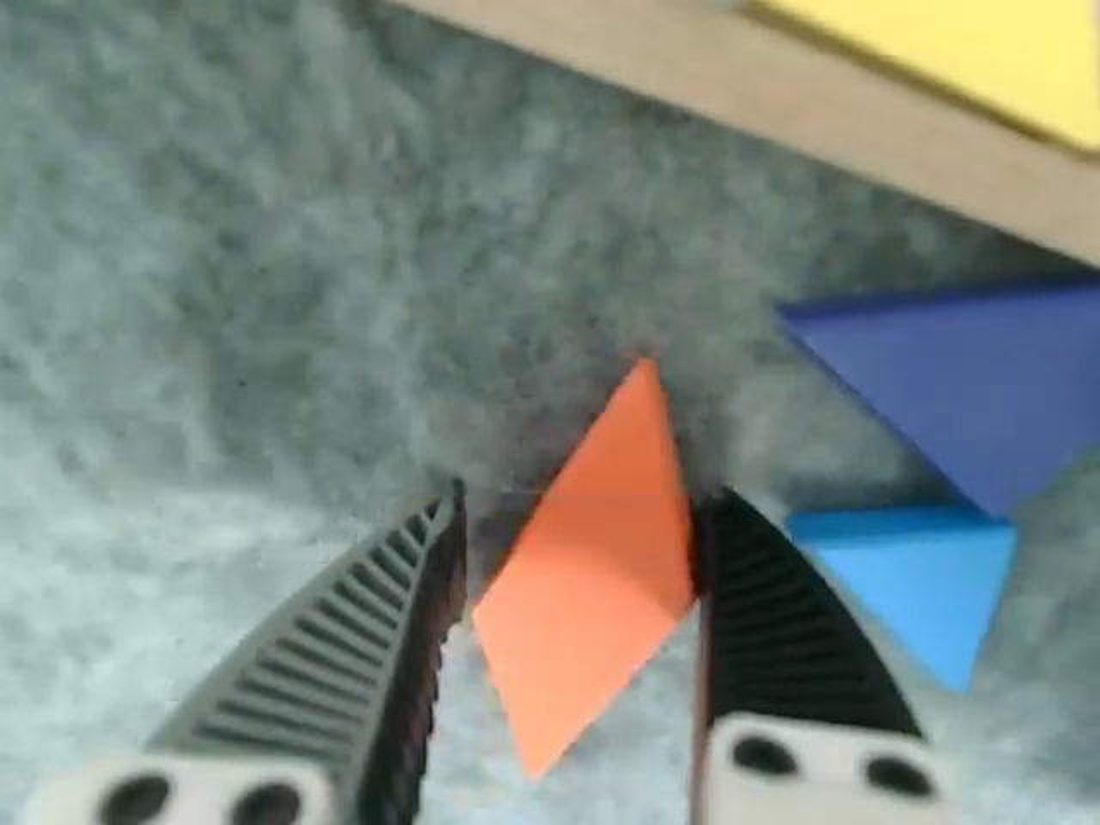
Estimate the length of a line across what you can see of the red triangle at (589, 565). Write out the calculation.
Real size ≈ 2.5 cm
Endpoints: (528, 524), (676, 625)
Apparent size = sqrt((676 - 528)^2 + (625 - 524)^2) = 179 px
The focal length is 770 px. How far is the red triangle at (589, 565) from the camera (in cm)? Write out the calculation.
Depth = focal length * real size / apparent size = 770 * 2.5 / 179 = 10.8 cm
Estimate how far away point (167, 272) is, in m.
0.10
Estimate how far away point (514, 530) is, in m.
0.12
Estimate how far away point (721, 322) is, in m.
0.10
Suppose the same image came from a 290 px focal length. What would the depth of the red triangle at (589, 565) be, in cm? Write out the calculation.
Depth = focal length * real size / apparent size = 290 * 2.5 / 179 = 4.1 cm
